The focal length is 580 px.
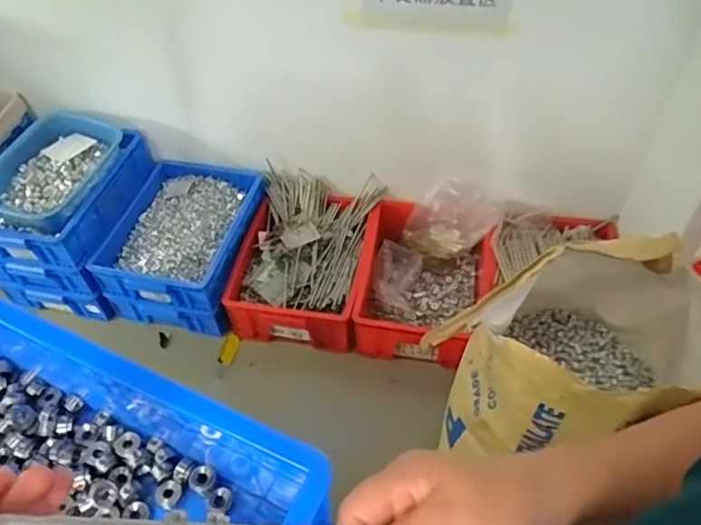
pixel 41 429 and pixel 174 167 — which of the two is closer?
pixel 41 429

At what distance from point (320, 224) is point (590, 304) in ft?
2.454

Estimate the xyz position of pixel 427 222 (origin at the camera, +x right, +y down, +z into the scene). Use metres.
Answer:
(0.206, -0.109, 1.572)

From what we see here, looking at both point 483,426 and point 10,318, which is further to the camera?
point 483,426

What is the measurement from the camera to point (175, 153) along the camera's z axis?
167.3 cm

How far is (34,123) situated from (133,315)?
0.599m

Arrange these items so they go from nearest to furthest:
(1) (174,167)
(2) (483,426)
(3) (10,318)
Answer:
(3) (10,318) → (2) (483,426) → (1) (174,167)

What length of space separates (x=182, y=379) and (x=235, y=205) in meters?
0.501

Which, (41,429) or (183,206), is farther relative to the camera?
(183,206)

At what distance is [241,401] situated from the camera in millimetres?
1368

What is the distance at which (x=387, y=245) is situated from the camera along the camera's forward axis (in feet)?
5.303

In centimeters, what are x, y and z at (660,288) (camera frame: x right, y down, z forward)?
(48.1, 4.0, 90.3)

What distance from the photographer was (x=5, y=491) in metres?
0.277

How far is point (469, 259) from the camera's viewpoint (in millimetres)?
1551

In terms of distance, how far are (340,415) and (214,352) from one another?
1.158ft

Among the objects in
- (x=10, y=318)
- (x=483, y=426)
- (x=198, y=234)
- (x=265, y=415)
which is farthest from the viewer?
(x=198, y=234)

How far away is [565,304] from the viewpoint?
3.547 ft

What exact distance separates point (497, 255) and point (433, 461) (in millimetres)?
1157

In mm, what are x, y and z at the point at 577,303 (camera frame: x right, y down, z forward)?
(409, 74, 1050)

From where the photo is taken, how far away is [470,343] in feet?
3.321

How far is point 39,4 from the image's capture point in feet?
5.161

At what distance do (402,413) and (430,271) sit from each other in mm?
386

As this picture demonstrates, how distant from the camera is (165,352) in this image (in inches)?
59.06
